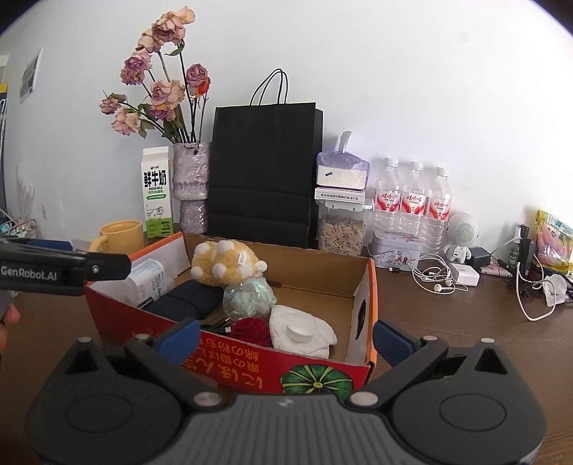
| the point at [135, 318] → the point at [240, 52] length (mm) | 713 |
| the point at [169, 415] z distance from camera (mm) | 47 |
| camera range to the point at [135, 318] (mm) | 230 |
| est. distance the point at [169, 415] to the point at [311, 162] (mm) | 527 |
